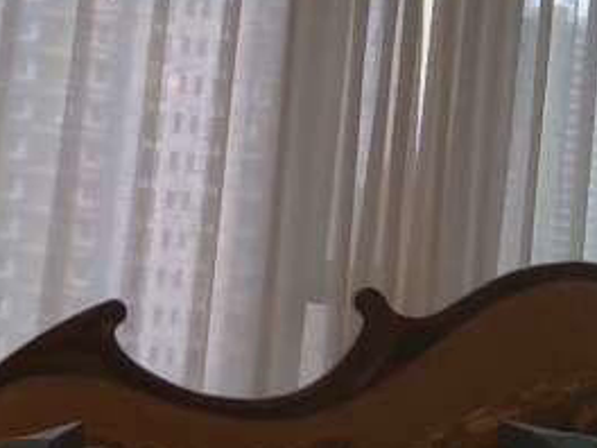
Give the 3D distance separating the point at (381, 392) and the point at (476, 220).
0.88 meters
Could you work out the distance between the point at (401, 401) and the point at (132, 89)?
1.15 meters
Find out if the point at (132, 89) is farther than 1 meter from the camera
yes
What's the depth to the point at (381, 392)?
1.93 meters
